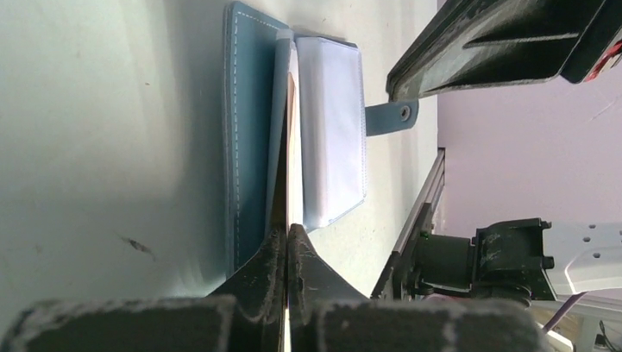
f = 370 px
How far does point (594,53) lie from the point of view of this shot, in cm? 16.7 centimetres
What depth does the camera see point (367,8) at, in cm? 28.7 centimetres
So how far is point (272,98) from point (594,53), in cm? 14.2 centimetres
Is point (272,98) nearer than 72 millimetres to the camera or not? no
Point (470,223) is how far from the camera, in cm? 77.4 centimetres
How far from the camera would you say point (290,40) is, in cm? 15.3 centimetres
